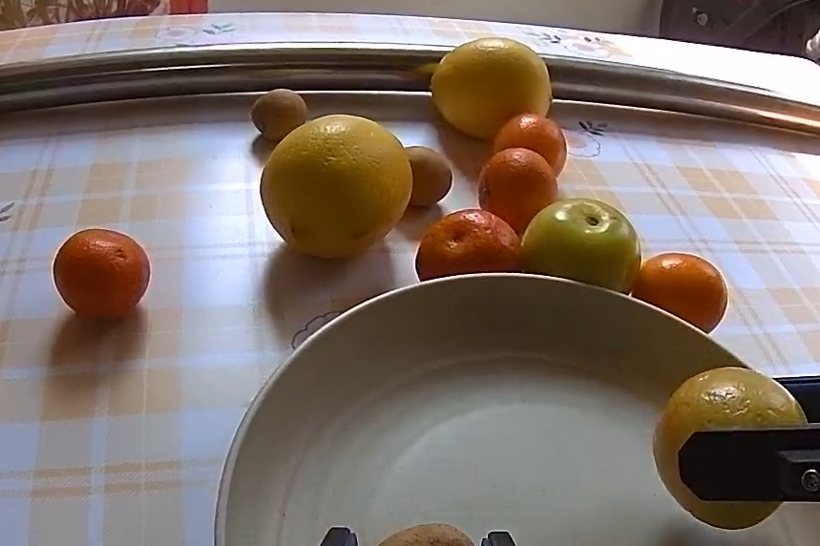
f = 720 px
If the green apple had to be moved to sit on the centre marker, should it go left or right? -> left
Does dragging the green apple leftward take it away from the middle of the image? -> no
